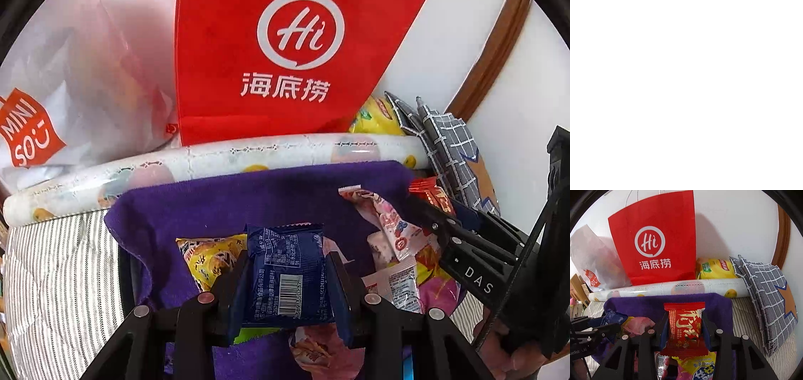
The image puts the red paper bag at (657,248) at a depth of 19.5 centimeters.
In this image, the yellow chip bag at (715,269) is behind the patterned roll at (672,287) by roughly 5.0 centimeters.
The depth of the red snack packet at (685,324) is 9.7 centimeters.
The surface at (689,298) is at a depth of 21.6 centimeters.
